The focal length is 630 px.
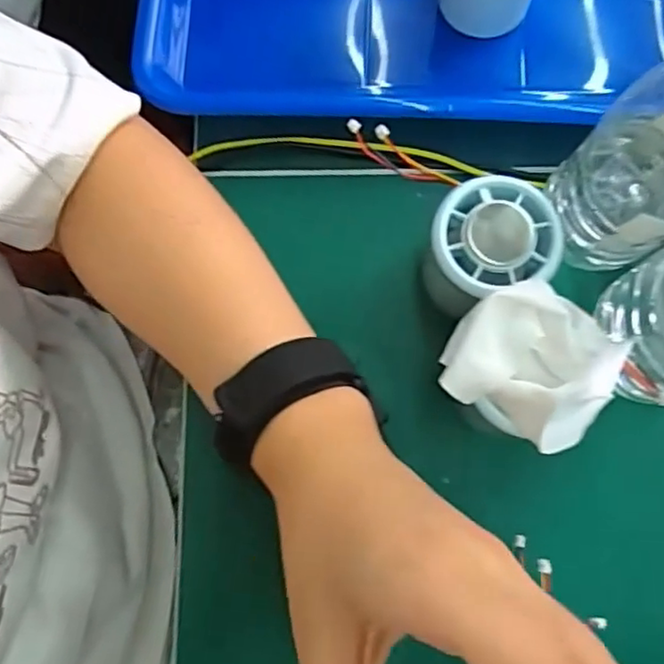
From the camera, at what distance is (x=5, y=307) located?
33.3 centimetres

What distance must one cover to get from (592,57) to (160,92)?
0.779 ft

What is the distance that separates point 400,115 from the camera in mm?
320

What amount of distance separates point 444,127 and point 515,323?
4.89 inches

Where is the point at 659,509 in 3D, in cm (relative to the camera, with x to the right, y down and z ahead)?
(16.3, 8.8, 31.2)

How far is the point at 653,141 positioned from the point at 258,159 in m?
0.20

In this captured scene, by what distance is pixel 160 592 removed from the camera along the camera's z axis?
15.92 inches

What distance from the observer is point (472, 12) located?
0.34 m

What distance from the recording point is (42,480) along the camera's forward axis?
13.07 inches

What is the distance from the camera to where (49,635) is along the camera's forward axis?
1.170ft

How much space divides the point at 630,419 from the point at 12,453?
30.4 cm

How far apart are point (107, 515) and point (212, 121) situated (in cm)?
24.3

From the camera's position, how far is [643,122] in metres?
0.28

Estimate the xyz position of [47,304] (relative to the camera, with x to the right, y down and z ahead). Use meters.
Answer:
(-0.201, -0.020, 0.453)

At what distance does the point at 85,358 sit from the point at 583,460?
1.047 ft

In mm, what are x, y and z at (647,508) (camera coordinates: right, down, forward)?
(159, 88, 315)

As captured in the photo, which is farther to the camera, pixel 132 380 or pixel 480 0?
pixel 132 380

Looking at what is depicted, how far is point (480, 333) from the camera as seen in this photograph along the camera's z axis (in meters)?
0.25

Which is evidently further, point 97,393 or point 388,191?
point 97,393

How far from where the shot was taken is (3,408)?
29.8 centimetres

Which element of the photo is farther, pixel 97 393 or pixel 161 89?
pixel 97 393
